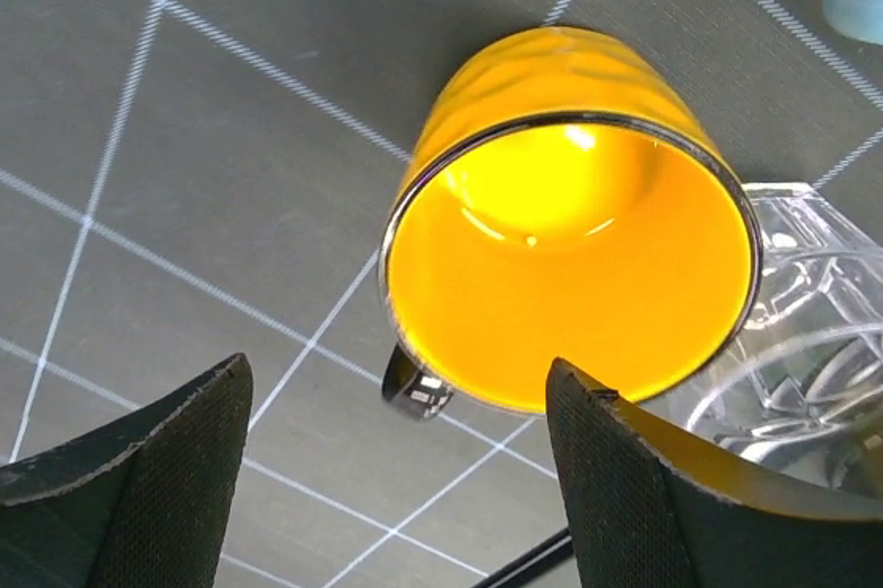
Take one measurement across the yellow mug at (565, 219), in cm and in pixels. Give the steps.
Physical span ~ 7.8 cm
Endpoints: (388, 225), (752, 214)
Span in the image = sqrt((752 - 388)**2 + (225 - 214)**2) = 364 px
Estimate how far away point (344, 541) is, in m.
0.386
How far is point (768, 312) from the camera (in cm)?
24.3
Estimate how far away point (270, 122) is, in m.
0.223
